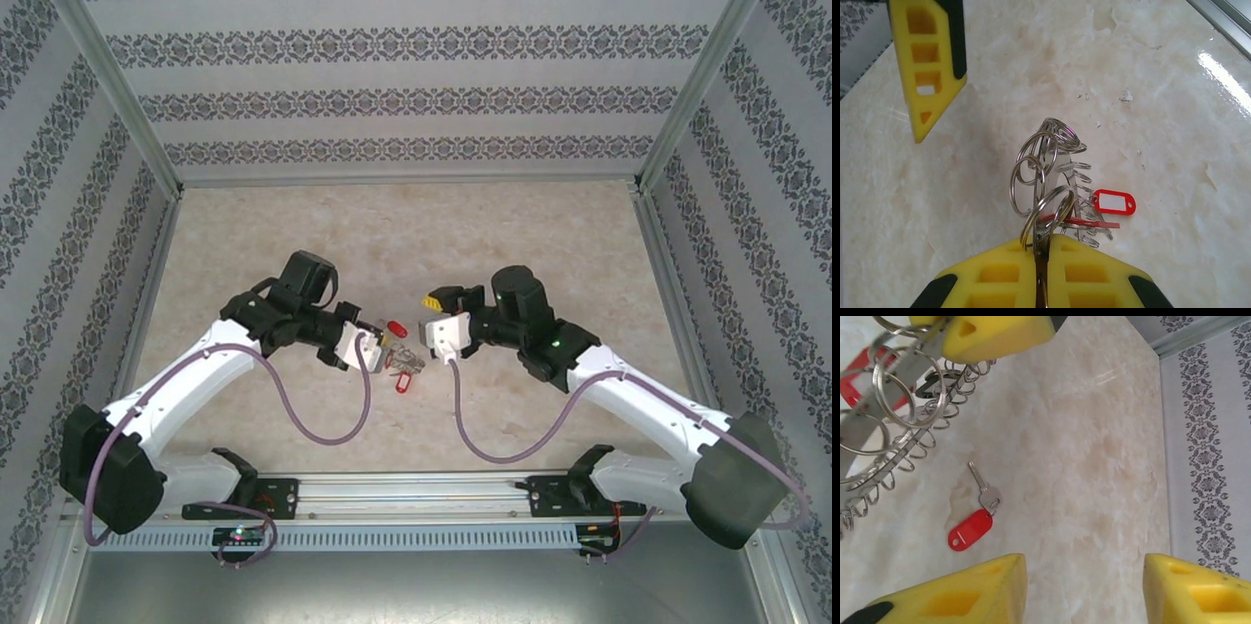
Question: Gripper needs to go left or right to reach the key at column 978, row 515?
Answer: left

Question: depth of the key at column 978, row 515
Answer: 29.6 cm

